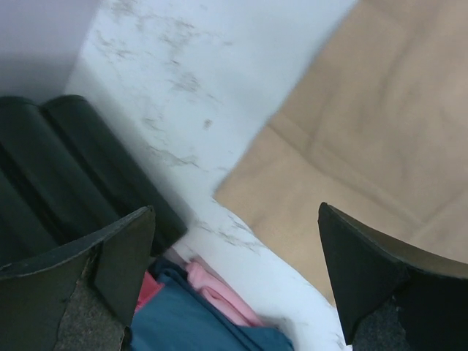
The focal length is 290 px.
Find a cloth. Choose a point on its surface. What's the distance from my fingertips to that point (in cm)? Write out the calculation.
Where the fingertips would meet: at (234, 212), depth ≈ 14.9 cm
Cloth: at (229, 303), depth ≈ 32.7 cm
Forward = object depth − fingertip depth = 32.7 − 14.9 = 17.8 cm
Right of the fingertips ≈ -0.8 cm
Down from the fingertips ≈ 12.7 cm
Distance = √(forward² + right² + down²) = √(17.8² + (-0.8)² + 12.7²) = 21.9 cm
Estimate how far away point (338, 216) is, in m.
0.12
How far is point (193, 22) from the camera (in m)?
0.26
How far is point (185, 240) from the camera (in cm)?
33.6
